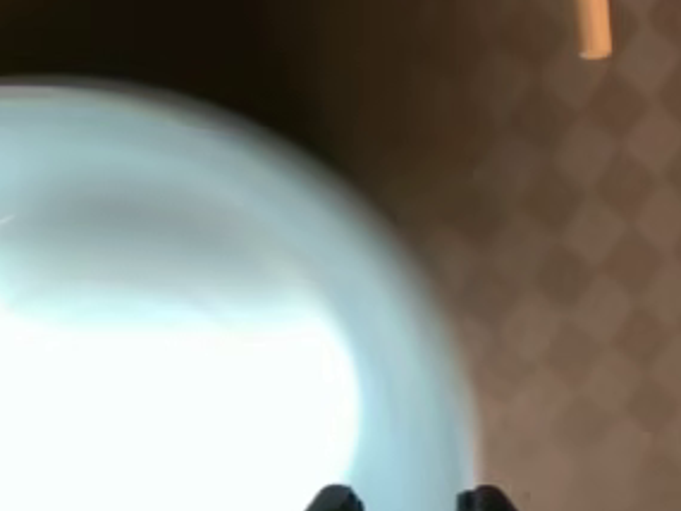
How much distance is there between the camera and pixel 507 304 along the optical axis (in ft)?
0.547

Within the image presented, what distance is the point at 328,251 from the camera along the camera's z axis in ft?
0.473

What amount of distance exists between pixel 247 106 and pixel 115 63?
0.083ft

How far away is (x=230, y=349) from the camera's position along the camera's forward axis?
0.483 feet

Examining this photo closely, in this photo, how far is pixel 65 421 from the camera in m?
0.145

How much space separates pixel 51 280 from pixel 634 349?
123 millimetres

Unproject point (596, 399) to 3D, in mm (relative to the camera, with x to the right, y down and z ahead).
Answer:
(58, 33, 173)

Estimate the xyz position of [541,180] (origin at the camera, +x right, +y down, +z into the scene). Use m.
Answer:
(0.044, -0.016, 0.165)

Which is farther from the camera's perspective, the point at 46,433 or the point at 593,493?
the point at 593,493

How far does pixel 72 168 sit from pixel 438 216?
0.072 m

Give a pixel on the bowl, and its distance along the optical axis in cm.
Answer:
[41, 371], 14.3 cm

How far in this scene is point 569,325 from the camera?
0.169m

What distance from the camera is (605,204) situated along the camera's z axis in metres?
0.168

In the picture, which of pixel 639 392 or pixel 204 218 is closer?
pixel 204 218

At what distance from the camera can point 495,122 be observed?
16.2 cm

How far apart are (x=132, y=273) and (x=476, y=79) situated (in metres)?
0.079

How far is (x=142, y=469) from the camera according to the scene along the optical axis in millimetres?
149
